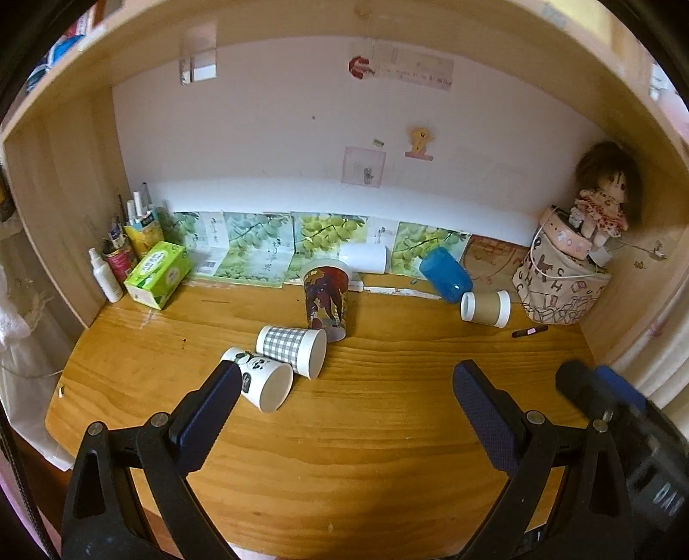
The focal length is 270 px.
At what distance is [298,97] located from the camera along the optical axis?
1.118 ft

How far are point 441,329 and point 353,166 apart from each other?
0.324 metres

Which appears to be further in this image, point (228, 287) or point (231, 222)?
point (231, 222)

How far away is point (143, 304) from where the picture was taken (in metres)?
0.422

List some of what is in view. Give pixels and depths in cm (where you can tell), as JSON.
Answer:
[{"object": "wooden desk", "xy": [387, 430], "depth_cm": 31.3}, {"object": "colourful printed cup", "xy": [326, 301], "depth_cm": 38.6}, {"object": "white panda cup", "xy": [262, 381], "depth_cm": 28.3}, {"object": "brown paper cup", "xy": [485, 308], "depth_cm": 42.1}, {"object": "spray bottle", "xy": [104, 276]}, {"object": "pen holder", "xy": [128, 241], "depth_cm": 42.3}]

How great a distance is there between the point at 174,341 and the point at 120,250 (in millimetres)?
243

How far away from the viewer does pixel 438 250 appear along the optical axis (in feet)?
1.652

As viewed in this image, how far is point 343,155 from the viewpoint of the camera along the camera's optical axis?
412mm

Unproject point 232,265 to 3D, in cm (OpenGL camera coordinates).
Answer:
(-23.8, 4.8, -52.3)

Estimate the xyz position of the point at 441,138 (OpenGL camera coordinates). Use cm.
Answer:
(16.3, 25.1, -37.3)

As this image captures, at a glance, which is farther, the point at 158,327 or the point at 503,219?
the point at 503,219

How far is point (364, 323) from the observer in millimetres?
443

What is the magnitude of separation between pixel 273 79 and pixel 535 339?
2.225ft

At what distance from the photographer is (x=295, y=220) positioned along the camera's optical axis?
0.509 meters

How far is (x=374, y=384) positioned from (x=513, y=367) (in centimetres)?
26.0

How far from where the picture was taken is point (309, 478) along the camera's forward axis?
0.261m

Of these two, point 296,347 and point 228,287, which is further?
point 228,287

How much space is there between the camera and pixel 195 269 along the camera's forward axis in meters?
0.506
